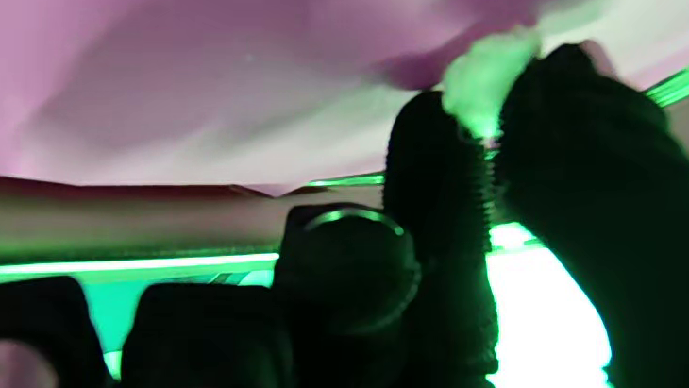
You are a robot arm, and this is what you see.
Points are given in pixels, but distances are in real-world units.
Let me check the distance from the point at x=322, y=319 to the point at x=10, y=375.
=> 4.0 cm
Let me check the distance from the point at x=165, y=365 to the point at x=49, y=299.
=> 2.0 cm
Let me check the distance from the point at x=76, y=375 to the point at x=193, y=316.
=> 1.6 cm
